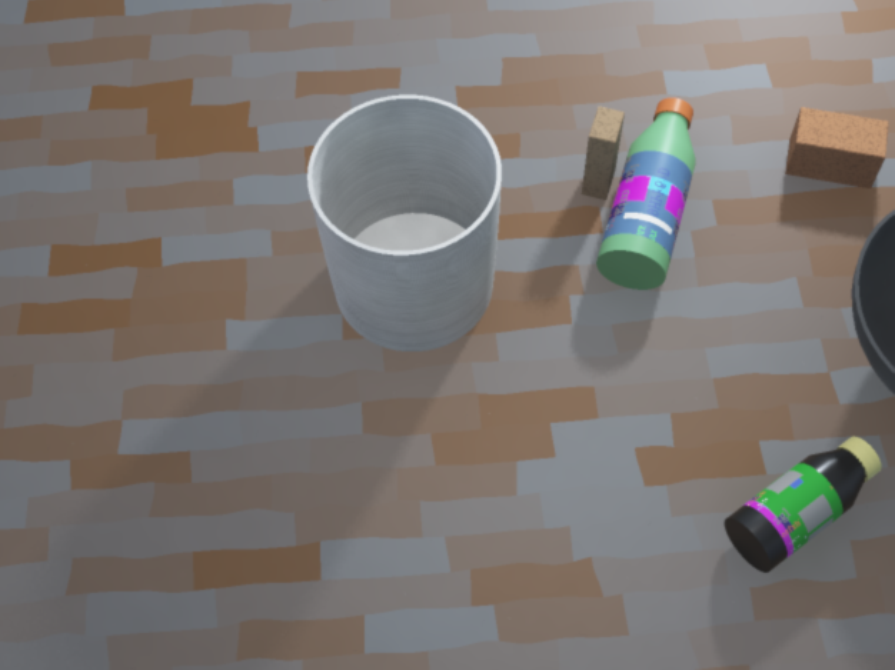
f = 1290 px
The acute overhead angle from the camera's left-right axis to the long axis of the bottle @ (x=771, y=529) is 36 deg.
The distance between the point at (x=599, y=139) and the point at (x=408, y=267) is 20.6 cm.
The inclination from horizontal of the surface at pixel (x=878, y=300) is 53 deg.
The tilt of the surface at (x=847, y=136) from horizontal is 0 deg.
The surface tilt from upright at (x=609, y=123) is 90 deg.
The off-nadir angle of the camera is 28 deg.
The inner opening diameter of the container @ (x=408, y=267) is 12.6 cm.
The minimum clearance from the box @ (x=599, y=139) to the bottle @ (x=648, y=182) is 0.8 cm.
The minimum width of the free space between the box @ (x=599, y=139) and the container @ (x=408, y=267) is 9.1 cm.
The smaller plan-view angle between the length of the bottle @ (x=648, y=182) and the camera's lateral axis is 73 deg.
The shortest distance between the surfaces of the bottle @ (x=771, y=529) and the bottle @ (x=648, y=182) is 16.8 cm.
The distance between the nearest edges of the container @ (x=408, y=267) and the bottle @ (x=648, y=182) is 7.7 cm.
